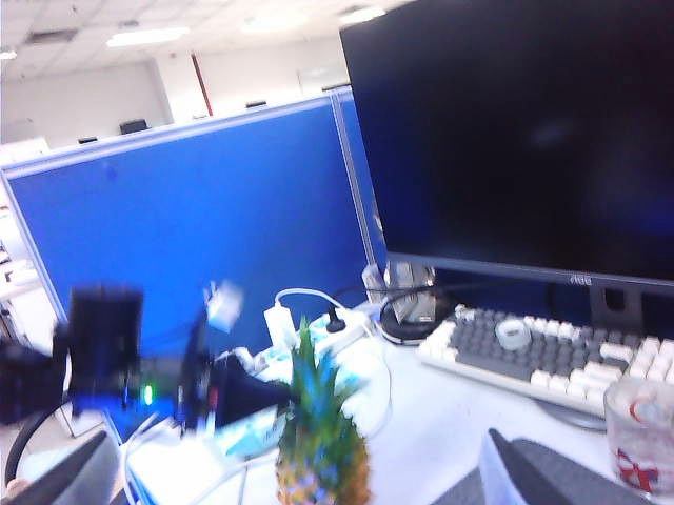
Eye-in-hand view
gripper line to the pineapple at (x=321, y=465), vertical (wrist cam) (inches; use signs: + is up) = -14
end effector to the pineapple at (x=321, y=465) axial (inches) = 9
